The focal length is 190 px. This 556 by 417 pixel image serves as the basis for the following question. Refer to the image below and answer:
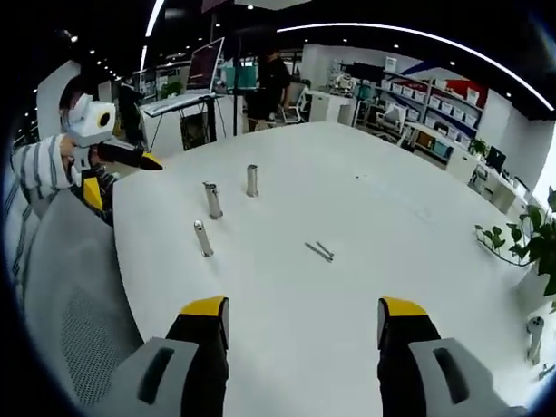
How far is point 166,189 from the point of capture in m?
0.42

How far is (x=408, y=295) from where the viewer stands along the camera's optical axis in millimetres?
226

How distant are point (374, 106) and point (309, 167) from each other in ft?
16.72

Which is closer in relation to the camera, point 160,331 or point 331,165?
point 160,331

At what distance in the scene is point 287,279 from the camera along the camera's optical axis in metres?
0.26

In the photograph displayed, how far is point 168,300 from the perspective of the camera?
0.21 m

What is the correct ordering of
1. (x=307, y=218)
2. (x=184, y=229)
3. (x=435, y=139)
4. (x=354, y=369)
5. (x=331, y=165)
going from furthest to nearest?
(x=435, y=139) → (x=331, y=165) → (x=307, y=218) → (x=184, y=229) → (x=354, y=369)

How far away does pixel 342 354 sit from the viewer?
0.17m

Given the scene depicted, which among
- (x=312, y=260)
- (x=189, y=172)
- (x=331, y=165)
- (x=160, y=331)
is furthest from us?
(x=331, y=165)

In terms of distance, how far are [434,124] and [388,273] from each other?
5309 mm

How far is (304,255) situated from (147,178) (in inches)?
19.03

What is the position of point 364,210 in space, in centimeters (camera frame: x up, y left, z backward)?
(-0.4, -18.5, -38.5)

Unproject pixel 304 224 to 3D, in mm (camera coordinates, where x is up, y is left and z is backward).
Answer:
(-29, -48, -345)

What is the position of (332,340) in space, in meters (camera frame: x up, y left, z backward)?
(-0.159, -0.063, -0.185)

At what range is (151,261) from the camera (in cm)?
25.6

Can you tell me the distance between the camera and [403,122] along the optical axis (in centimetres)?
351.5

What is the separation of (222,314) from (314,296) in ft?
0.59

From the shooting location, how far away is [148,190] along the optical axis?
0.41 meters

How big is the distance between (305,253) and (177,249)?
0.689 ft

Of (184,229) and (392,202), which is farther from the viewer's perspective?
(392,202)

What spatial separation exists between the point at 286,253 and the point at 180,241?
0.18 m

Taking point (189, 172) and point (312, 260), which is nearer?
point (312, 260)

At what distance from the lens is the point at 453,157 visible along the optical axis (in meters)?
1.69
